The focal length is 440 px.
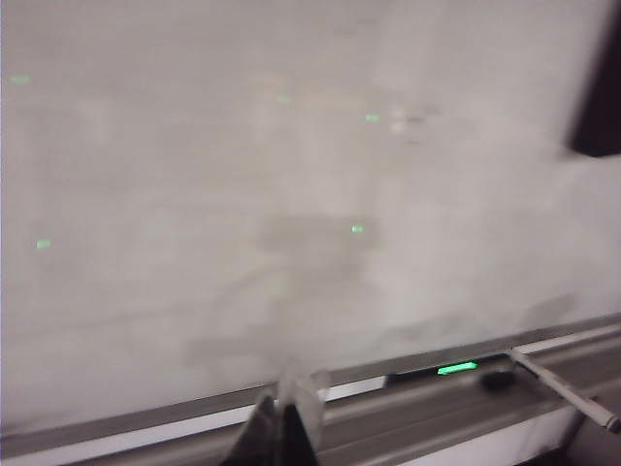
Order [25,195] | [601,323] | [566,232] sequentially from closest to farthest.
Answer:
[25,195], [566,232], [601,323]

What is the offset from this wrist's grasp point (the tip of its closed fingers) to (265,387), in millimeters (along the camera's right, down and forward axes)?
(-24, 42, 147)

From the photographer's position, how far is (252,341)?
334mm

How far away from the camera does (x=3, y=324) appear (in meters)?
0.249

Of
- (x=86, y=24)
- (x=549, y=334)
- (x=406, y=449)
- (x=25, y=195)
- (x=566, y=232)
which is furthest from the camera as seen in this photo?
(x=549, y=334)

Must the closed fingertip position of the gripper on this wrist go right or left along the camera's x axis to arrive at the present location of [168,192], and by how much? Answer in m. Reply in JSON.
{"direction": "left", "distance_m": 0.066}

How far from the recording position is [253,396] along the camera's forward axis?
1.183 feet

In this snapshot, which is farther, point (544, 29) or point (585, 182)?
point (585, 182)

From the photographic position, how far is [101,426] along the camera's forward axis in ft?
1.012

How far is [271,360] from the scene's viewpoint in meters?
0.353

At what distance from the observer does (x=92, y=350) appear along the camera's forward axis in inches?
11.09

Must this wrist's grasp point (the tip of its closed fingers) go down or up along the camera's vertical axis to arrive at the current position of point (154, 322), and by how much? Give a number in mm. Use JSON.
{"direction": "up", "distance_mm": 27}

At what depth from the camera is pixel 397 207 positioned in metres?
0.327

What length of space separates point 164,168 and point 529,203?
30.8 cm

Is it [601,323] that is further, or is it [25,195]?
[601,323]

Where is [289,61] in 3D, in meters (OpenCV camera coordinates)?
(-0.015, -0.095, 0.241)

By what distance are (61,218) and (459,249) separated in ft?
0.979

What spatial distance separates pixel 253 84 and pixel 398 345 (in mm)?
276

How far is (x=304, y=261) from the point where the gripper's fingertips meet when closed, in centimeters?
11.8

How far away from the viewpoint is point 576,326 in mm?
545

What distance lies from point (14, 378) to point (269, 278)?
167 mm

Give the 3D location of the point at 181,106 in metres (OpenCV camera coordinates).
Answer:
(-0.071, -0.067, 0.231)

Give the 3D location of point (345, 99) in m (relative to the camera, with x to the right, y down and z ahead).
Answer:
(0.017, -0.082, 0.267)

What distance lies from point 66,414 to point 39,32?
0.779ft

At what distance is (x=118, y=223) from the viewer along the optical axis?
248mm

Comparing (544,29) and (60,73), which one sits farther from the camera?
(544,29)

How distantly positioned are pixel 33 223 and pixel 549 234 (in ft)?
1.374
